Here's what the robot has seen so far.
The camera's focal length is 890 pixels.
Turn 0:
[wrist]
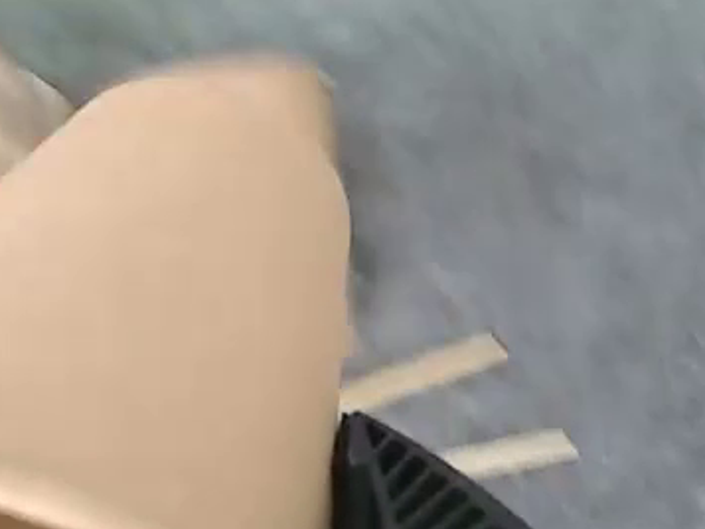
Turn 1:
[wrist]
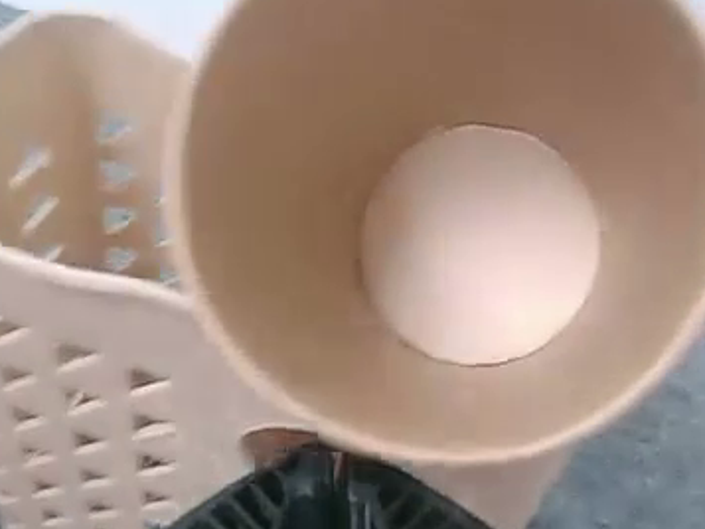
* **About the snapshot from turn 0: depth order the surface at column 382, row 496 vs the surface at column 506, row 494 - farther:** the surface at column 506, row 494
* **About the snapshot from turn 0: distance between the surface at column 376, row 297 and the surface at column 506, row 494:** 0.08 metres
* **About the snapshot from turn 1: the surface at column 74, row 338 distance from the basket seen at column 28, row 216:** 0.07 metres
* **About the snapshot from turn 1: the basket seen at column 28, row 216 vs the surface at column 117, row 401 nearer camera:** the surface at column 117, row 401
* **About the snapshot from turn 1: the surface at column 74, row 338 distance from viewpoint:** 0.19 metres
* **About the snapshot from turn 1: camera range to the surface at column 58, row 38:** 0.23 metres
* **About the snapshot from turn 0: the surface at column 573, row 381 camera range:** 0.30 metres
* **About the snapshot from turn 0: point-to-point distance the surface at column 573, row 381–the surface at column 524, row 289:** 0.04 metres
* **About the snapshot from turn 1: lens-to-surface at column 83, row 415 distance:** 0.21 metres
